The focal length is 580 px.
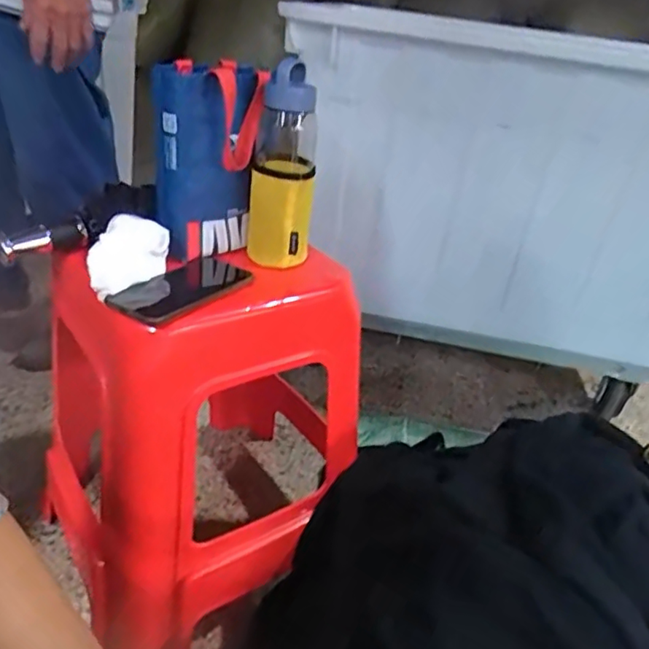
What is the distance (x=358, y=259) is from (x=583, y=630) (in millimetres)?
773

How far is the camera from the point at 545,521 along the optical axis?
0.56 metres

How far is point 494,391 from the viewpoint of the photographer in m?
1.33

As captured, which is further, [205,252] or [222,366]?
[205,252]

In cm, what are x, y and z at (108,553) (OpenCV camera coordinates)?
(-26.5, 28.1, 70.6)

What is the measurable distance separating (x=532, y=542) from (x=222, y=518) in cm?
57.0

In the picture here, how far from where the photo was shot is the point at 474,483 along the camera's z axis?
609 millimetres

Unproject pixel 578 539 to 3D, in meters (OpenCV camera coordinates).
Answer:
(0.243, 0.206, 0.550)

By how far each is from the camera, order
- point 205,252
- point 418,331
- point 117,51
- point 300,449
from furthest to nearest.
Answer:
point 117,51, point 418,331, point 300,449, point 205,252

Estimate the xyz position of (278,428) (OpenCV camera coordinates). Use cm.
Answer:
(-9.0, 20.6, 114.0)

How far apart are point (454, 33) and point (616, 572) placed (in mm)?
1127

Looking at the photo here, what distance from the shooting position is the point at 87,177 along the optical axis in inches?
40.04

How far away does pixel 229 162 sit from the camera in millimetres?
620

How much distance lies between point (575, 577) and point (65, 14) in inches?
35.88

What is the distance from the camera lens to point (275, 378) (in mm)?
994

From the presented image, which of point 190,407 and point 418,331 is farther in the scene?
point 418,331

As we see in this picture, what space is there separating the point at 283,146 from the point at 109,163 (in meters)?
0.51

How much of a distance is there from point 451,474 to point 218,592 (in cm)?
33.7

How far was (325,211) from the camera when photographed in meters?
1.14

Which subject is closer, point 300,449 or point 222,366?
point 222,366

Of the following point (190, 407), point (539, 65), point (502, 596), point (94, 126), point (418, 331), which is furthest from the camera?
point (418, 331)

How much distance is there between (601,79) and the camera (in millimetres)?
854

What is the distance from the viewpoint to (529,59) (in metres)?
0.87
